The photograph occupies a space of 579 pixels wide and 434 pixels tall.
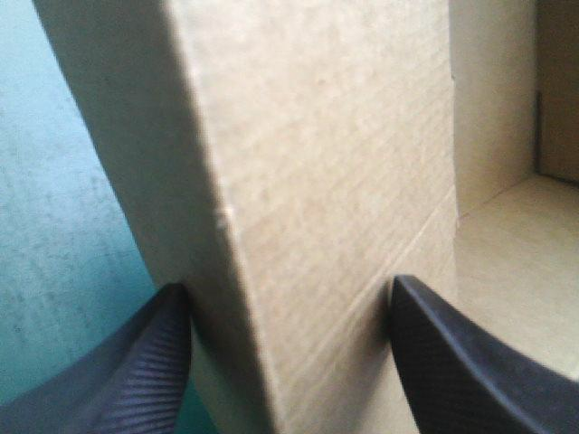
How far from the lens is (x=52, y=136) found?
34.9 cm

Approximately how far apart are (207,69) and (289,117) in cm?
2.1

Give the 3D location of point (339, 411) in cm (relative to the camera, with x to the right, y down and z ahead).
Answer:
(1.4, 5.5, 11.4)

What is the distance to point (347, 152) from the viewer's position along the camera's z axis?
0.104 meters

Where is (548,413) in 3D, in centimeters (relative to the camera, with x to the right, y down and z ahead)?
(3.5, 2.9, 6.0)

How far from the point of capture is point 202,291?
0.338ft

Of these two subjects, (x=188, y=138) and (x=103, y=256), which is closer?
(x=188, y=138)

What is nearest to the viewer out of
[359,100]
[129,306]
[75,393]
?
[75,393]

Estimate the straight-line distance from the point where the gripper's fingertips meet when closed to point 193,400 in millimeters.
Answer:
245

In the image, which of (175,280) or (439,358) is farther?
(175,280)

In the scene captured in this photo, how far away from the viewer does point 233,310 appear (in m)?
0.089

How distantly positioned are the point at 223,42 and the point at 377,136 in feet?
0.182

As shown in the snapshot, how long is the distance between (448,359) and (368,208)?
0.138 feet

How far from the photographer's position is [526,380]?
70 millimetres

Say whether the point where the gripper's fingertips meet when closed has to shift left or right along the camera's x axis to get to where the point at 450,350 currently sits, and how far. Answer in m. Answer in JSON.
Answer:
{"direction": "right", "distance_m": 0.028}

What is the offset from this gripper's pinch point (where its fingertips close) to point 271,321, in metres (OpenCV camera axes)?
(-0.004, -0.006, -0.031)

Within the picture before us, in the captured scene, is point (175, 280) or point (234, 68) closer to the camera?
point (234, 68)

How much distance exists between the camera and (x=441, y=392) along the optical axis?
8.7 centimetres

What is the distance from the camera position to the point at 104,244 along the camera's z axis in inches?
13.31

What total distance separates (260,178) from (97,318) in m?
0.285

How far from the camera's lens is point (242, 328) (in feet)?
0.294

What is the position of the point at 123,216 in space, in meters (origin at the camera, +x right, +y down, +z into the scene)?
(-0.127, 0.017, 0.351)

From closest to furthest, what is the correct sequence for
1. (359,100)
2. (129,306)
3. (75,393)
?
(75,393) < (359,100) < (129,306)

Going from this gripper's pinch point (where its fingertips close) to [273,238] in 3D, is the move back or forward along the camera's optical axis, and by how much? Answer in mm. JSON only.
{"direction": "back", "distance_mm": 33}

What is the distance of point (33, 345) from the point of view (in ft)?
0.978

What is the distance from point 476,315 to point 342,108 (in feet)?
0.519

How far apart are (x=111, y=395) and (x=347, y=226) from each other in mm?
60
